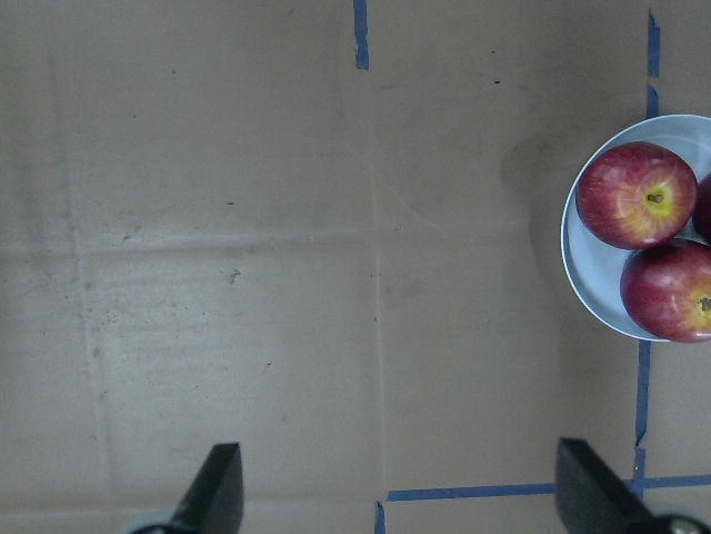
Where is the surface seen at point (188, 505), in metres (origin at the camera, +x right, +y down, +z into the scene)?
(-0.037, 0.052, 0.113)

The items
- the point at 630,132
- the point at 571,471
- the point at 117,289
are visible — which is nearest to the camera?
the point at 571,471

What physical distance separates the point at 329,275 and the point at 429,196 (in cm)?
10.6

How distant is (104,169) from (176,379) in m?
0.184

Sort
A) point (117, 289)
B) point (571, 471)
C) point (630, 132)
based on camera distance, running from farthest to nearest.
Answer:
point (117, 289) > point (630, 132) > point (571, 471)

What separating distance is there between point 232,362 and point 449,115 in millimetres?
274

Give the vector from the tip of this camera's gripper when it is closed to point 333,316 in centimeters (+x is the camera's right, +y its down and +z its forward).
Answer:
(-3.2, -1.7, 27.8)

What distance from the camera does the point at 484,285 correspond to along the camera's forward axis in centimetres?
43.6

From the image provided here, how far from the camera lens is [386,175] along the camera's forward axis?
1.386ft

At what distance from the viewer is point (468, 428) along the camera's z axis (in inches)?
17.89

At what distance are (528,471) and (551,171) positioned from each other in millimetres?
263

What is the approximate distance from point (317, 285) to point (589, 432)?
27.4 centimetres

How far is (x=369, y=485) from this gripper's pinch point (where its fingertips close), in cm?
32.9

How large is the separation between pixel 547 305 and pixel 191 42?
1.184 ft

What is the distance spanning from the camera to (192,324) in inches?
17.23

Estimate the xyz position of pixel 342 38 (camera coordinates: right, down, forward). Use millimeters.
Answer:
(-11, -182, 407)

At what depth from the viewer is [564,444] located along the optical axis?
14.1 centimetres

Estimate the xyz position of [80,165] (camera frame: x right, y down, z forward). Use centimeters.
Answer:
(-22.4, -8.4, 41.8)

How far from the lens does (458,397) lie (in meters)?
0.450

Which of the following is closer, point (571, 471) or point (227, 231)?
point (571, 471)

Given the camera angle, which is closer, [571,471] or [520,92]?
[571,471]

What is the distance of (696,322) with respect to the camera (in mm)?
372

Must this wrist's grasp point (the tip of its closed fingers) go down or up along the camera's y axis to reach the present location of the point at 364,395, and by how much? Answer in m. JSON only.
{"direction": "down", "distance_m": 0.052}

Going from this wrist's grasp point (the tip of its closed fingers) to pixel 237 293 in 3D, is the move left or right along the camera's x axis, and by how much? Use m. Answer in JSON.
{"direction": "left", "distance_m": 0.113}

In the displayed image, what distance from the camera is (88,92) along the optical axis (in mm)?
410

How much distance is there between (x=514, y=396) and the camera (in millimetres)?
451

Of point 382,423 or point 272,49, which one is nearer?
point 272,49
